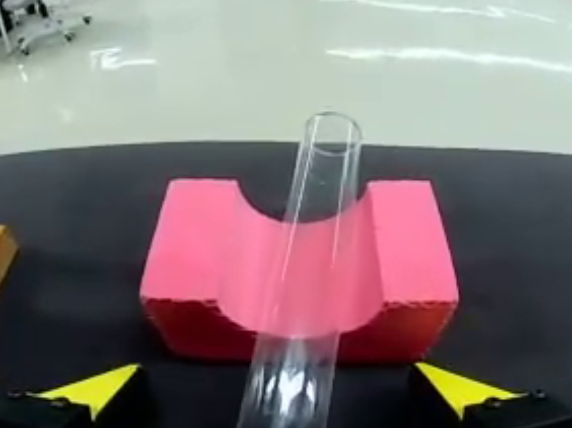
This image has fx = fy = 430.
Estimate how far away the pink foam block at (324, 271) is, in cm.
11.2
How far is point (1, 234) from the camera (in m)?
0.149
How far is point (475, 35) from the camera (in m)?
2.283
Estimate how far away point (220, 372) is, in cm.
12.5
